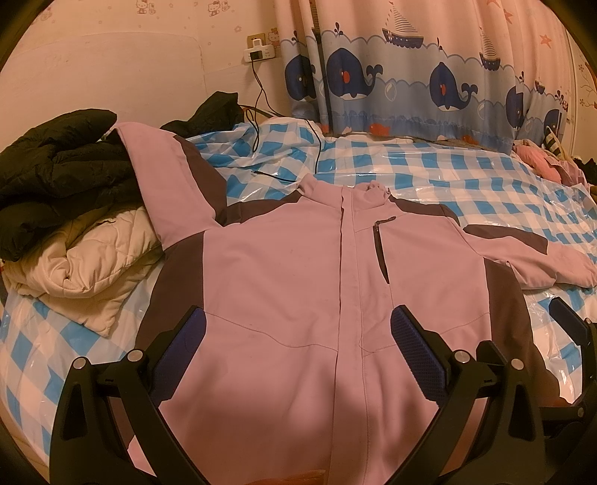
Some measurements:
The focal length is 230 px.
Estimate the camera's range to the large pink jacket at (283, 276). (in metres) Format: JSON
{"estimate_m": 0.299}

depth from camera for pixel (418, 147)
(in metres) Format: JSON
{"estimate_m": 0.641}

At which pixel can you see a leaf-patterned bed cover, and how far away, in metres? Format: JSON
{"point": null, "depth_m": null}

